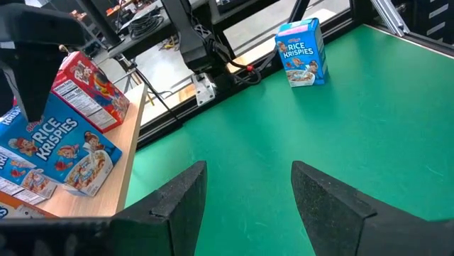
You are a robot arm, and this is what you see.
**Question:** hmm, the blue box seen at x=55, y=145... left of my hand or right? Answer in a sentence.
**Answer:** The answer is left.

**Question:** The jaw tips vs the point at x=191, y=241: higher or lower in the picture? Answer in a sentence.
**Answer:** In the picture, the jaw tips appear higher than the point at x=191, y=241.

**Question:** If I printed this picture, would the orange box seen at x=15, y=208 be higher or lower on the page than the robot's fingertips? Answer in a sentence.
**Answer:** The orange box seen at x=15, y=208 is lower in the picture.

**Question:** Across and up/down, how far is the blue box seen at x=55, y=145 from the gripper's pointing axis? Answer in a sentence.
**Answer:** You'd move 212 mm left and 51 mm down.

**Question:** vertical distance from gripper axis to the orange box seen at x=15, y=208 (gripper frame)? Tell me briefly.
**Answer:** Should be 110 mm down.

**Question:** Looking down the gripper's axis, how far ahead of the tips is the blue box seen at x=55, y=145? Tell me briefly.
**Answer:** About 145 mm.

